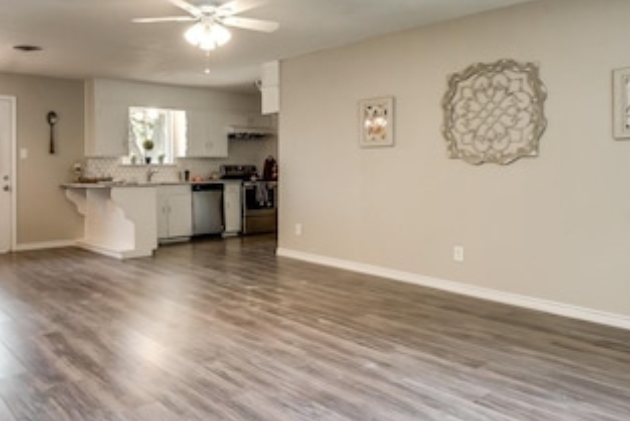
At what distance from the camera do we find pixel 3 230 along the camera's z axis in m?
6.36

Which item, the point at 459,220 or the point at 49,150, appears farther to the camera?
the point at 49,150

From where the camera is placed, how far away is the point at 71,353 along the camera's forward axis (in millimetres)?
3037

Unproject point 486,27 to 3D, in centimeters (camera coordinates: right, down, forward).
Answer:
(139, -156, 453)

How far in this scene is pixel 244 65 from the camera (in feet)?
21.0

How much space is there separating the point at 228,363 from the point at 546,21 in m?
3.48

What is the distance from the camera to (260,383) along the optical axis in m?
2.76

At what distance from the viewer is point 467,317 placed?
4138mm

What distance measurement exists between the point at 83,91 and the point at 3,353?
5059mm

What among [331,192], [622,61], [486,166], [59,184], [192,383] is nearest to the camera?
[192,383]

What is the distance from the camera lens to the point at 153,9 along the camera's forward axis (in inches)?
153

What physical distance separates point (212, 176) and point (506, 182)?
521 centimetres

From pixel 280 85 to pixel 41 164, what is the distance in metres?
3.50

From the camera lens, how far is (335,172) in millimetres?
5783

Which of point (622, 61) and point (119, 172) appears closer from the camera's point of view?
point (622, 61)

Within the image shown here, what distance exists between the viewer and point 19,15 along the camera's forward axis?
3.87 metres

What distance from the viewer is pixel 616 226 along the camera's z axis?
4.04 meters

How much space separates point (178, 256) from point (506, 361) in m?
4.18

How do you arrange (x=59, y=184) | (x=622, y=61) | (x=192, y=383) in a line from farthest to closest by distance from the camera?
(x=59, y=184) > (x=622, y=61) > (x=192, y=383)

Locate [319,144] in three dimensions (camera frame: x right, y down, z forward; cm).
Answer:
(0, -78, 595)

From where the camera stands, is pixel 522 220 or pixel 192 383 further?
pixel 522 220

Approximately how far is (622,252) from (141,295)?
12.1 ft

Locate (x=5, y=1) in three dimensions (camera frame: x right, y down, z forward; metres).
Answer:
(-2.35, -1.58, 3.53)
